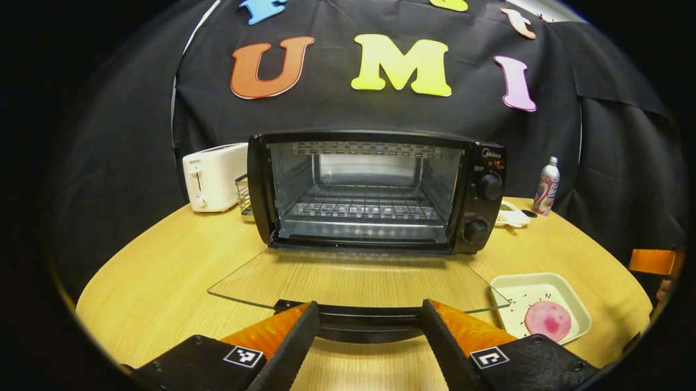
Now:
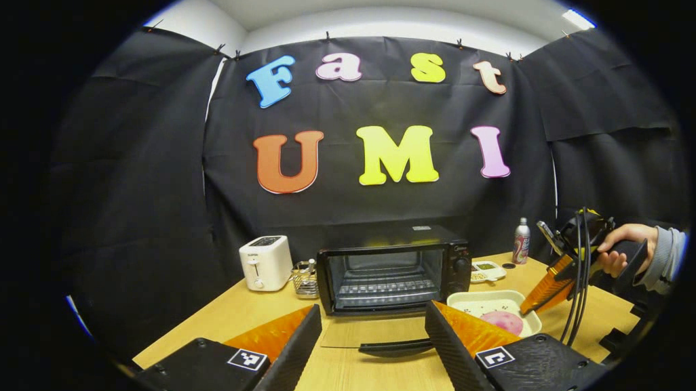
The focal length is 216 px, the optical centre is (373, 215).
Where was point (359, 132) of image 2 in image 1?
[358, 38]
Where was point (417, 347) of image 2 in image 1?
[399, 325]
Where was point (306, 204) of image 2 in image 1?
[282, 110]
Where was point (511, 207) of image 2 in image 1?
[532, 148]
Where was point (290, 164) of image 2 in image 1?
[270, 68]
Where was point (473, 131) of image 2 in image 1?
[496, 58]
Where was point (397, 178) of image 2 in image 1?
[399, 86]
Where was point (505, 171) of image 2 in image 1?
[531, 106]
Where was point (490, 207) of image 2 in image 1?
[509, 141]
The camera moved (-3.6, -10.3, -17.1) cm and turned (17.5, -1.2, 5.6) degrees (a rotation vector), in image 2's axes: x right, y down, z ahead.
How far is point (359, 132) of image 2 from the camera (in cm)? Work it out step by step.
Same point in image 1: (358, 38)
Lens distortion: too large to triangulate
Estimated depth: about 84.2 cm
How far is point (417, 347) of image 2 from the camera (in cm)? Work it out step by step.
Same point in image 1: (399, 325)
Lens distortion: too large to triangulate
Estimated depth: about 28.0 cm
